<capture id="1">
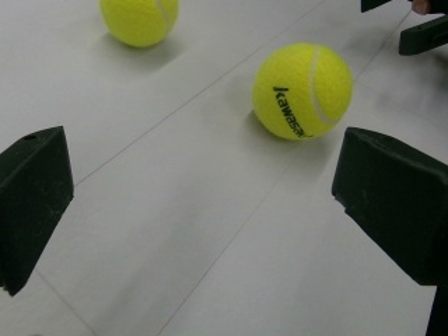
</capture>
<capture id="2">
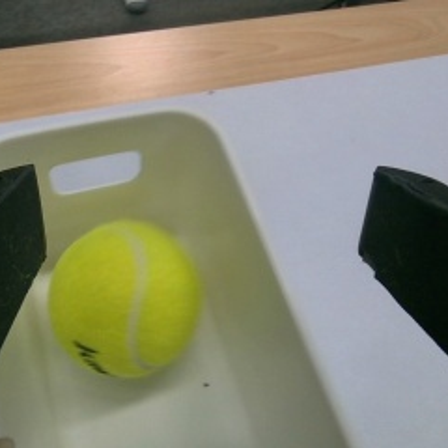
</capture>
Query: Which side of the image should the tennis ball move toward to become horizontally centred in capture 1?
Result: Left.
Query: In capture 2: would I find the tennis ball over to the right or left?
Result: Left.
